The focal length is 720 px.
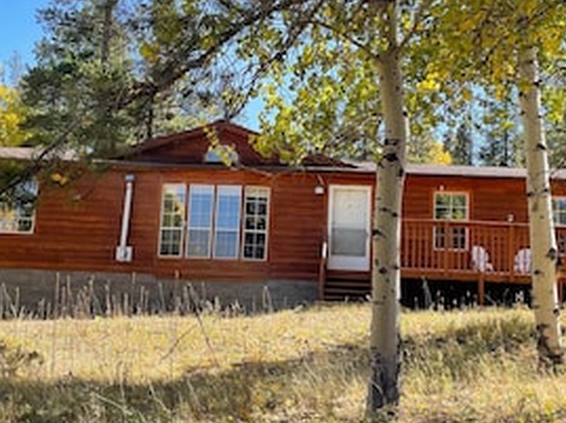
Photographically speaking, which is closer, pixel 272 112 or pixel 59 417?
pixel 59 417

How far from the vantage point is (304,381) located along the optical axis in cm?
679

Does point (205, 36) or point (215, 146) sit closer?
point (205, 36)

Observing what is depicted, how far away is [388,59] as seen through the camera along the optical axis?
5873 mm

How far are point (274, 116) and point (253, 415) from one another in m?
3.00

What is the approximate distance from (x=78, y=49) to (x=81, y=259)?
11.8 m

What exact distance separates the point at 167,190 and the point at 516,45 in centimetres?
1411

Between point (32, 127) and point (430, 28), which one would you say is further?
point (32, 127)

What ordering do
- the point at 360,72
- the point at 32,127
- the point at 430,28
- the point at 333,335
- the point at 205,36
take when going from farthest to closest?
the point at 32,127, the point at 333,335, the point at 360,72, the point at 430,28, the point at 205,36

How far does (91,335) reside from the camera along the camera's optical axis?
34.2ft

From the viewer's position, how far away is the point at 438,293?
16.1 meters

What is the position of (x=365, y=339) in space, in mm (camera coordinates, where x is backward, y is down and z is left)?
(-9851, 1733, -1121)

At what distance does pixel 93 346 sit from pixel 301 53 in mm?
5343

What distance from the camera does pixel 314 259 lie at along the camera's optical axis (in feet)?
57.6

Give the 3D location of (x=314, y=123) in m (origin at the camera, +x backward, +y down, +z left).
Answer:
(-7.10, -0.88, -0.32)

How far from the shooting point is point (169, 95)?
3.93 meters

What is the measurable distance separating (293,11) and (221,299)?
13.5 metres

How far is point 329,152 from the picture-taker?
24.4 ft

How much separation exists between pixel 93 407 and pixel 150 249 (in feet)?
38.7

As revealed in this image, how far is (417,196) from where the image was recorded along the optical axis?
1833 cm

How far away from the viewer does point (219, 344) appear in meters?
9.63

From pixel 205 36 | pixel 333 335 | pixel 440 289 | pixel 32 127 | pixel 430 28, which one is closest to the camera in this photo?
pixel 205 36

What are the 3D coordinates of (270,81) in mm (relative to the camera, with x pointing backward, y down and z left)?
(-7220, -1320, 123)
